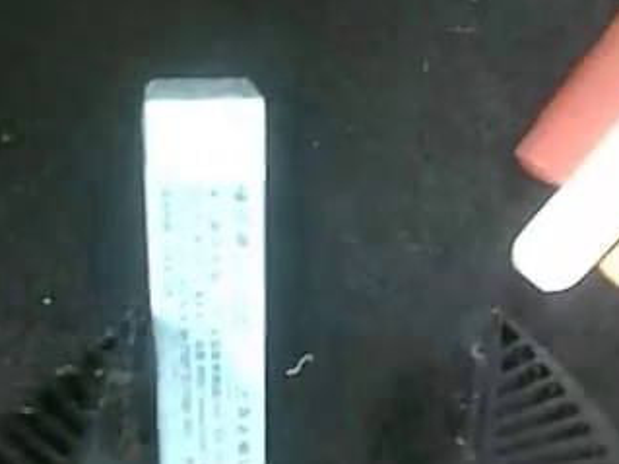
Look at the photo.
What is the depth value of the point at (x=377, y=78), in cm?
13.2 cm
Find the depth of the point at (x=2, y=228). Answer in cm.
12.8 cm
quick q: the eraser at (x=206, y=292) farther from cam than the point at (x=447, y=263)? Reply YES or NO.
NO
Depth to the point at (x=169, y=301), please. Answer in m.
0.119 m
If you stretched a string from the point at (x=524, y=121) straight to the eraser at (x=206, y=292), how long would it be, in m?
0.056 m
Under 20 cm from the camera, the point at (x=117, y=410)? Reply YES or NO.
YES
